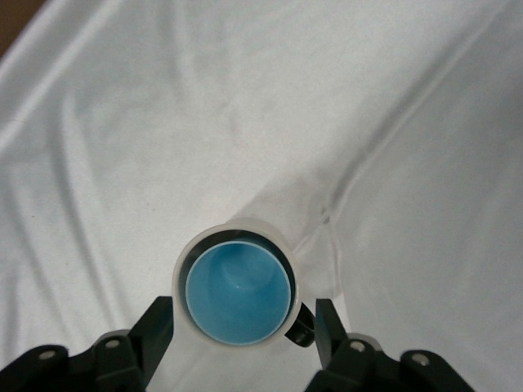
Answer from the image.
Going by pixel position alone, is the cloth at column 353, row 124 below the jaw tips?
No.
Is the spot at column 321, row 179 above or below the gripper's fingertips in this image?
Above.
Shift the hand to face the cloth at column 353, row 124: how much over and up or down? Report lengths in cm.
Right 9.4 centimeters / up 12.1 centimeters.
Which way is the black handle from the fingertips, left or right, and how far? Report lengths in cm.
Right 4.0 centimeters.
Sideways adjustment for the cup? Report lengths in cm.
Left 1.3 centimeters.
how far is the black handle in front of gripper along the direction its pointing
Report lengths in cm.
~9.1 centimeters.
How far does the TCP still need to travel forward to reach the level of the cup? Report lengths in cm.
~10.6 centimeters.
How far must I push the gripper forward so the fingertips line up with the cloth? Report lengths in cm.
~14.6 centimeters.
